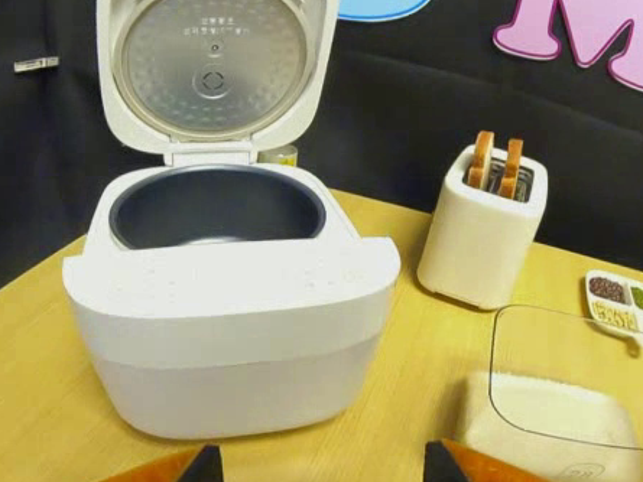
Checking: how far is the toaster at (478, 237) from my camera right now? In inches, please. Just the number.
19.4
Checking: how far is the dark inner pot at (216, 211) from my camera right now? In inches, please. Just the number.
19.7
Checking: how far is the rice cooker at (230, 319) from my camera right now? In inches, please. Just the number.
9.9
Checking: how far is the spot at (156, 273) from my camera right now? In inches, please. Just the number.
10.4
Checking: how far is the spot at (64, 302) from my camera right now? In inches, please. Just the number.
19.2
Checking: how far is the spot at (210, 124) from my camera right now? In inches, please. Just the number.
18.9
